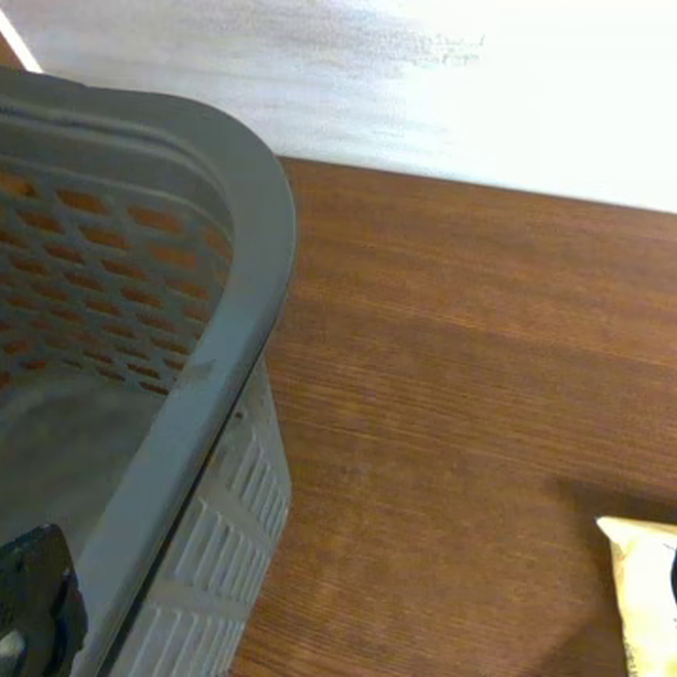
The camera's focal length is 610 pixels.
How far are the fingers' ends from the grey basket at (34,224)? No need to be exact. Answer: about 0.27 m
